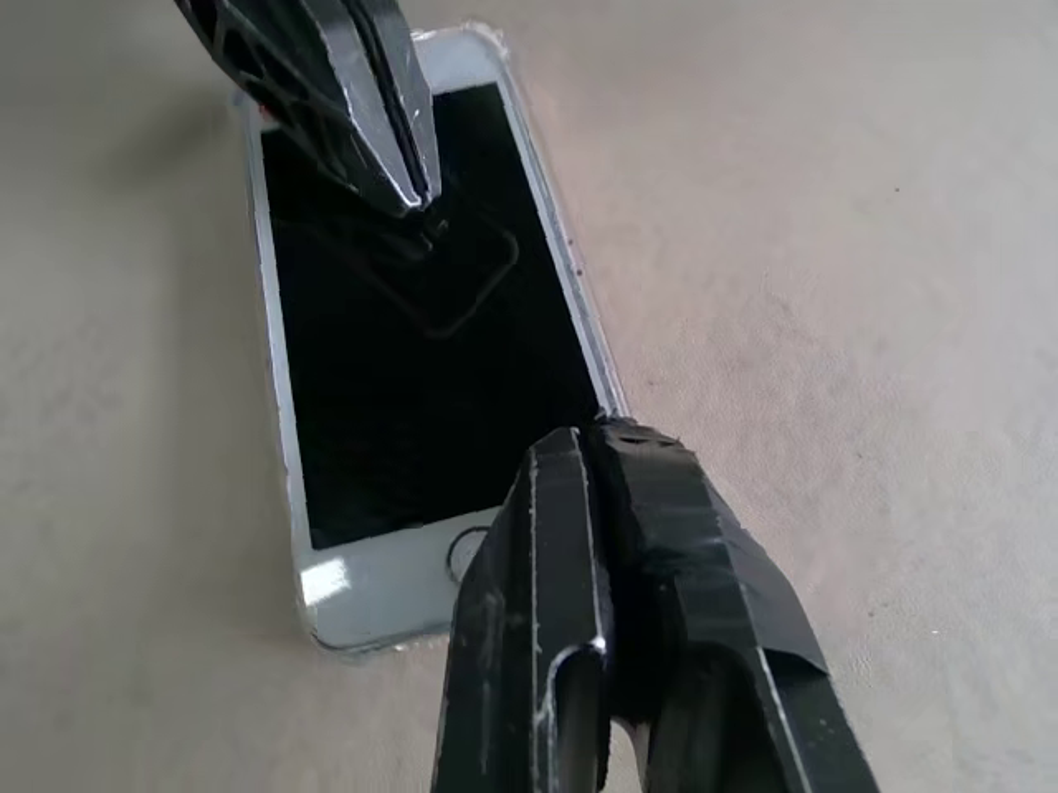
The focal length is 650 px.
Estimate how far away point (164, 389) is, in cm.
12.4
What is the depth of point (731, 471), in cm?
11.8
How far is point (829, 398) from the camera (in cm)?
12.3
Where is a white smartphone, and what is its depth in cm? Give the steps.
Location: (405, 428)
Endpoints: (270, 357), (595, 315)
Size in pixels = √((595 - 270)² + (357 - 315)²) = 328 px
Real size ≈ 5.9 cm
Depth = focal length × real size / size in pixels = 650 × 5.9 / 328 = 11.7 cm
